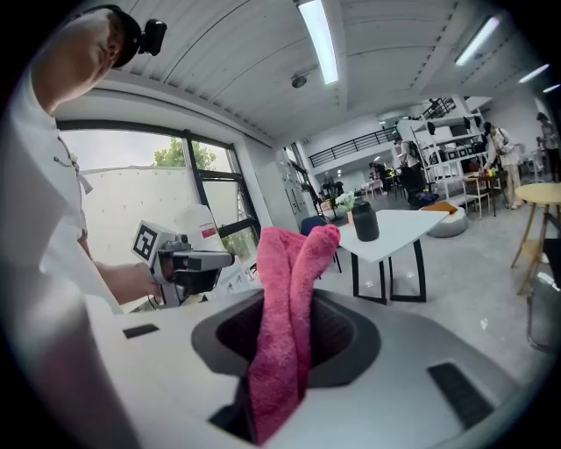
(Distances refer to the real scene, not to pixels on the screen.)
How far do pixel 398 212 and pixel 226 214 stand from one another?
7.073 feet

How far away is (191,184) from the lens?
1425 millimetres

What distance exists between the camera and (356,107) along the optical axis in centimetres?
218.0

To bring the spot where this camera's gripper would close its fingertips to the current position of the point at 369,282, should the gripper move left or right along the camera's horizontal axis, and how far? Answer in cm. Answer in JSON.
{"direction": "right", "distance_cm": 95.8}

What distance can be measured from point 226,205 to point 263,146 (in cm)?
169.8

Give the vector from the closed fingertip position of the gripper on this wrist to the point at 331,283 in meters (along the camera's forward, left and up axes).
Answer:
(1.463, -0.608, -0.738)

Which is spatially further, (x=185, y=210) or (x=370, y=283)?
(x=370, y=283)

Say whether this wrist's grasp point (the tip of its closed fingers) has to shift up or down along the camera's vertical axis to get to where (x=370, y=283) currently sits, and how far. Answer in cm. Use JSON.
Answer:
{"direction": "down", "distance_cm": 62.8}

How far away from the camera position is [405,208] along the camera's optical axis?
2.531 meters

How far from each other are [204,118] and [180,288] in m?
2.146

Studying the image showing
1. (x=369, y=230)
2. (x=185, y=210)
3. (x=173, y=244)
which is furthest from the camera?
(x=185, y=210)

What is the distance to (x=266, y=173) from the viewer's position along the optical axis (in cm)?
207.4

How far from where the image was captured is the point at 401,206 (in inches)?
107.33

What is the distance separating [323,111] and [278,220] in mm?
2684

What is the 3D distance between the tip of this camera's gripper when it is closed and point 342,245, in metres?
0.774

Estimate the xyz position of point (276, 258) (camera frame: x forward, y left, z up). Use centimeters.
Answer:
(9.9, 0.7, -2.7)

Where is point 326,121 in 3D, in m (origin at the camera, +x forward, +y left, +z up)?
(2.502, -0.937, 2.305)

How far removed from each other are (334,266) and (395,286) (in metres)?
0.968

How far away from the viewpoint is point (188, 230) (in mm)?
855

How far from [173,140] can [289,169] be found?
198.8 centimetres

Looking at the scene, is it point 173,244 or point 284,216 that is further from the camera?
point 284,216

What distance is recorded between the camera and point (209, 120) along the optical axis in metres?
1.435

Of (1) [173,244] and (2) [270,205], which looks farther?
(2) [270,205]

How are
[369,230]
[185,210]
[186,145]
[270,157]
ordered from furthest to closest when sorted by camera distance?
[270,157] > [186,145] > [185,210] > [369,230]

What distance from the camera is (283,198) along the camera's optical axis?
6.799ft

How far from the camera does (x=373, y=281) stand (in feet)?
4.132

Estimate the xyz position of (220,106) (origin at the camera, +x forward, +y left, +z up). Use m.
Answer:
(1.507, 0.990, 1.775)
